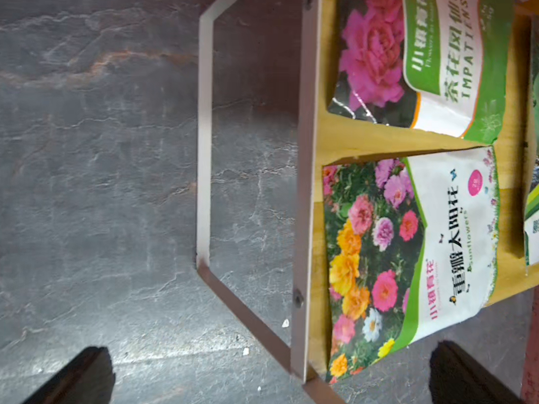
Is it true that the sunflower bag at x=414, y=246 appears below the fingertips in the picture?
no

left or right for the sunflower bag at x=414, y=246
right

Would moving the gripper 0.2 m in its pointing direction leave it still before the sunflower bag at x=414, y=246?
no

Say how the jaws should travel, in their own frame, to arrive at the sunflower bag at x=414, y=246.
right: 0.080 m, down: 0.030 m, forward: 0.084 m

